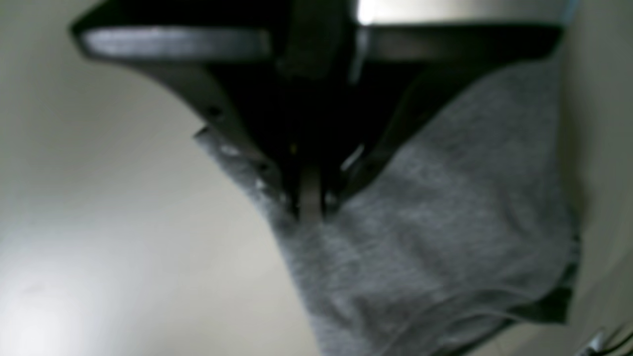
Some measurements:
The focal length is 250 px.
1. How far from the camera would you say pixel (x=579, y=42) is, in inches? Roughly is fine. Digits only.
6
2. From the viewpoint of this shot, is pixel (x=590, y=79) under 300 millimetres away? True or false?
True.
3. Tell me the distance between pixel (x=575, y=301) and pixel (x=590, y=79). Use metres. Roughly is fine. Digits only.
0.19
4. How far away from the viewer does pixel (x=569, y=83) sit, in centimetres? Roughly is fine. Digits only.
17
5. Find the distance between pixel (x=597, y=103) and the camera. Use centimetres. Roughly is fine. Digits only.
17
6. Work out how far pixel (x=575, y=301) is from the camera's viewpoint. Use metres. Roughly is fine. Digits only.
0.22
